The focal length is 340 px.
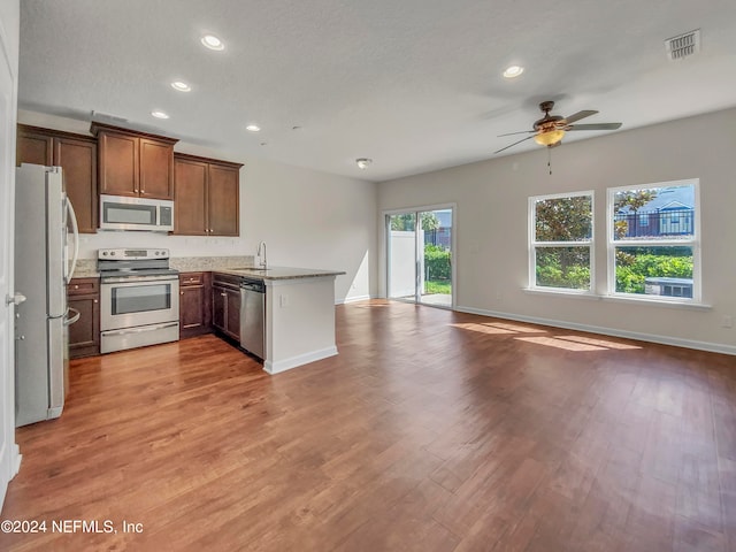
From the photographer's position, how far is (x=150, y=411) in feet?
8.60

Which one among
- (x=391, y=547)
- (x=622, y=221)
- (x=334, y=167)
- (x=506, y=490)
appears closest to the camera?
(x=391, y=547)

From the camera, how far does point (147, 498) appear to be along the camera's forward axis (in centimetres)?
170

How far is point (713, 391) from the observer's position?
2.95 meters

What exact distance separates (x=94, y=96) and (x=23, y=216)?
1884 millimetres

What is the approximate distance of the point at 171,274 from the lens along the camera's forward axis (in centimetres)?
445

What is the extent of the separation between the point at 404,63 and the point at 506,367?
307cm

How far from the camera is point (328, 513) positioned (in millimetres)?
1604

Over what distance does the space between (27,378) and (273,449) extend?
186 centimetres

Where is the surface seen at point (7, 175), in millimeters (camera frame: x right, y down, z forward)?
(-1823, -509, 1706)

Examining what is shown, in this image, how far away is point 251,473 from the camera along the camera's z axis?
6.22ft

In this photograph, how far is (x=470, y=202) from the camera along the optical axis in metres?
6.36

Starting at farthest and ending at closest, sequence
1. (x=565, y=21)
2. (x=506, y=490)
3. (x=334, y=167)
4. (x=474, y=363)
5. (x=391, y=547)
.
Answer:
(x=334, y=167) → (x=474, y=363) → (x=565, y=21) → (x=506, y=490) → (x=391, y=547)

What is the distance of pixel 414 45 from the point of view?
8.59 feet

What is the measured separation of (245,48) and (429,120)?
7.52 feet

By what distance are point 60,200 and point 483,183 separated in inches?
229

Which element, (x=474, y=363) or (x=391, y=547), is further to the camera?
(x=474, y=363)

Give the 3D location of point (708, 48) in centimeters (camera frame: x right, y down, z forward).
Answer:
(271, -180, 268)

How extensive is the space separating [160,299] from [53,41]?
2.78 m

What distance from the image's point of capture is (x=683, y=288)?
4.32m

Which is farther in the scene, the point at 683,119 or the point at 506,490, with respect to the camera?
the point at 683,119

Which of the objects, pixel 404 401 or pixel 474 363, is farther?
pixel 474 363

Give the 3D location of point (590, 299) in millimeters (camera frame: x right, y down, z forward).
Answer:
(3302, 350, 5008)
